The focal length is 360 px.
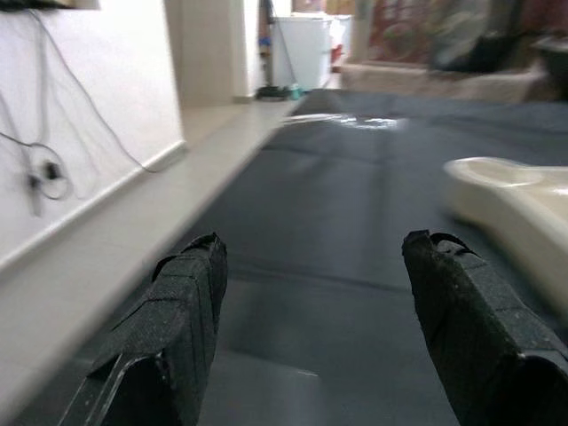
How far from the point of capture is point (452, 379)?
75mm

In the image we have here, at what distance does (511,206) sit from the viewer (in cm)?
24.7

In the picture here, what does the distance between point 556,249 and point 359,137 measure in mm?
268

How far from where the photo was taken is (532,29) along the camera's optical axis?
94.4 centimetres

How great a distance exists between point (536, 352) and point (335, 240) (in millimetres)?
196

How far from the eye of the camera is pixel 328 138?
17.23 inches

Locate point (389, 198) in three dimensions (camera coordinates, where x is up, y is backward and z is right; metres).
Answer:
(0.011, -0.306, 0.087)

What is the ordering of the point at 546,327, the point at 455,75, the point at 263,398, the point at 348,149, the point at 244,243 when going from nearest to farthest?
the point at 546,327, the point at 263,398, the point at 244,243, the point at 348,149, the point at 455,75

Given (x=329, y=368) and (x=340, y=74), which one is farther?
(x=340, y=74)

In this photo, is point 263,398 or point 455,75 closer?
point 263,398

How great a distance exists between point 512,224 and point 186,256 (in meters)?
0.239

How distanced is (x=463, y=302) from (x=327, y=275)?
0.496 feet

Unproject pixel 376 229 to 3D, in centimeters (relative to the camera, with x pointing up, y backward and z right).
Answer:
(-1.3, -26.4, 6.6)

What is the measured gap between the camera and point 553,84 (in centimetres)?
77.6

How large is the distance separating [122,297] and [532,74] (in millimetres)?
1076

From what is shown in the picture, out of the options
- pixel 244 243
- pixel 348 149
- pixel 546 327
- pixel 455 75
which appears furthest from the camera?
pixel 455 75

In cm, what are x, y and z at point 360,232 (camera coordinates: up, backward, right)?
(-1.5, -26.1, 5.3)

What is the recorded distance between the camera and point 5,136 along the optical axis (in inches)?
44.89

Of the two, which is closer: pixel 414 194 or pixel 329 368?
pixel 329 368

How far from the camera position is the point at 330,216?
27.9cm

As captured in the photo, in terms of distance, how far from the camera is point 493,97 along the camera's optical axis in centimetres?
94.7

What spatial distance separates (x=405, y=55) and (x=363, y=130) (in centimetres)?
65.2

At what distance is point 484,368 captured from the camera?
6.5 centimetres
